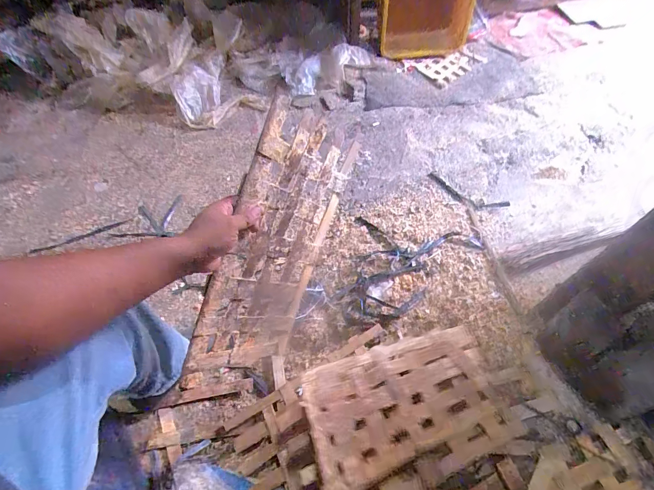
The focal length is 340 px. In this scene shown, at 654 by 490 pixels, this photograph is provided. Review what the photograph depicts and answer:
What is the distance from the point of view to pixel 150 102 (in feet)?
4.81

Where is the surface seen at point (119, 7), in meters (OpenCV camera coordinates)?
(-0.971, -1.110, 1.579)

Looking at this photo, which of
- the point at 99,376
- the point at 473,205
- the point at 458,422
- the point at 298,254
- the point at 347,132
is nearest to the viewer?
the point at 99,376

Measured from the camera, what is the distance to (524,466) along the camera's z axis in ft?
2.19

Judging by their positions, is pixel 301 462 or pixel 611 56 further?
pixel 611 56

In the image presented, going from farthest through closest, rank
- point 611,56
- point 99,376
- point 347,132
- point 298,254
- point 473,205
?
point 611,56
point 347,132
point 473,205
point 298,254
point 99,376

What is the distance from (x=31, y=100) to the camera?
4.895 feet

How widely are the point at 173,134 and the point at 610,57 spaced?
1983mm

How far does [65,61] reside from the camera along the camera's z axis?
144.7 cm

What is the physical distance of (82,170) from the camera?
1.29 metres

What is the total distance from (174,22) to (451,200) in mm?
1406

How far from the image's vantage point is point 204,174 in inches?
50.76

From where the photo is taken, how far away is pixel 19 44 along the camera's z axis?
4.677 ft

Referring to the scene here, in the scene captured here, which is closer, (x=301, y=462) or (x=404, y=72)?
(x=301, y=462)

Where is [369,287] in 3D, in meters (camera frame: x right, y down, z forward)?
(0.120, 0.121, 0.956)

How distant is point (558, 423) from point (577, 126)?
113.6cm

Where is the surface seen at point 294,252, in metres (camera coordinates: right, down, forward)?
(-0.061, 0.014, 0.628)

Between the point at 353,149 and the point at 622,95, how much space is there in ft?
3.76

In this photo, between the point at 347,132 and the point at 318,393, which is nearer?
the point at 318,393

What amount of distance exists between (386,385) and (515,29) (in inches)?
72.47

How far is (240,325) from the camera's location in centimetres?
58.7

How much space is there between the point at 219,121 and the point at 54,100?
0.76 metres

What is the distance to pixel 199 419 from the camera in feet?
2.60
